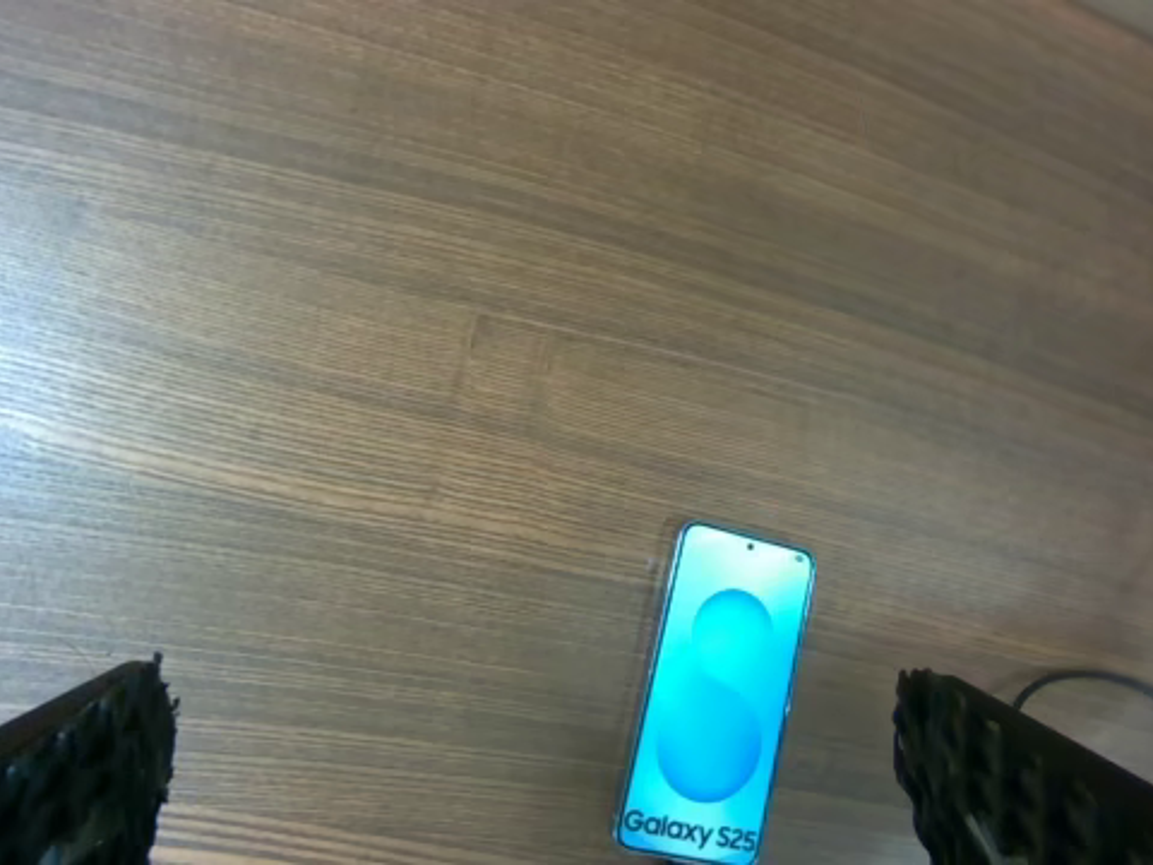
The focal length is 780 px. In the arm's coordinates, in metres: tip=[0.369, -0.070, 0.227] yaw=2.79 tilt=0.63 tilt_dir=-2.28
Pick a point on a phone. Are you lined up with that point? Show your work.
Phone: at (743, 577)
Spot straight below the gripper: (401, 587)
Offset right in the picture ≈ 0.155 m
Offset up in the picture ≈ 0.004 m
Picture right, in the arm's axes = (cos(yaw), sin(yaw)) = (cos(2.79), sin(2.79)) = (-0.939, 0.344)
Picture up, in the arm's axes = (-sin(yaw), cos(yaw)) = (-0.344, -0.939)
Move = offset right × picture right + offset up × picture up = 0.155 × (-0.939, 0.344) + 0.004 × (-0.344, -0.939) = (-0.147, 0.050) m
New position = tip + move = (0.369, -0.070) + (-0.147, 0.050) = (0.222, -0.020) m
Distance to move = √((-0.147)² + 0.050²) = 0.155 m
Lined up (within 0.02 m)? 0.155 ≥ 0.02, so no
